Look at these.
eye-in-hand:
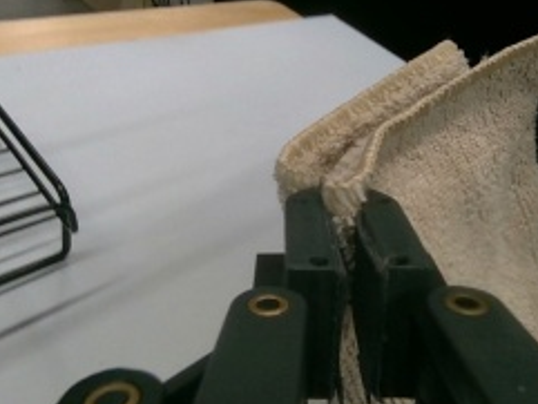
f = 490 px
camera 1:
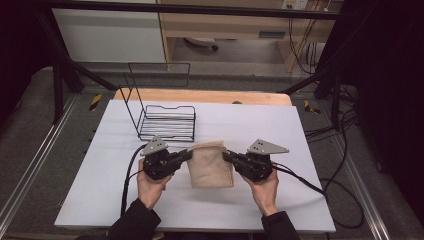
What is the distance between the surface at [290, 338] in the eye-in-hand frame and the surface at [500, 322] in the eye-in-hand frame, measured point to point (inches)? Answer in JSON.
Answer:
{"estimate_in": 1.1}
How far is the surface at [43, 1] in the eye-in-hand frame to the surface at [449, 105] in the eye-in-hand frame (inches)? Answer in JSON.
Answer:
{"estimate_in": 78.2}
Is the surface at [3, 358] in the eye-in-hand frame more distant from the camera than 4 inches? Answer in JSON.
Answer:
{"estimate": true}
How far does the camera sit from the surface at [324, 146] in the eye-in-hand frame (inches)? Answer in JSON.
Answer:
{"estimate_in": 4.7}
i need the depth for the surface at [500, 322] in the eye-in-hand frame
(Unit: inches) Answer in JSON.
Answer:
{"estimate_in": 2.4}
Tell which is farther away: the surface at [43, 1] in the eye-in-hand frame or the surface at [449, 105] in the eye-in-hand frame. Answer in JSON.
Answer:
{"estimate": "surface at [43, 1] in the eye-in-hand frame"}
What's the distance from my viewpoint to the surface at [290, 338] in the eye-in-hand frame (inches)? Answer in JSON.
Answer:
{"estimate_in": 2.5}
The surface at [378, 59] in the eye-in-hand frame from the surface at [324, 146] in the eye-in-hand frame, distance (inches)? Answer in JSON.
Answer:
{"estimate_in": 18.1}
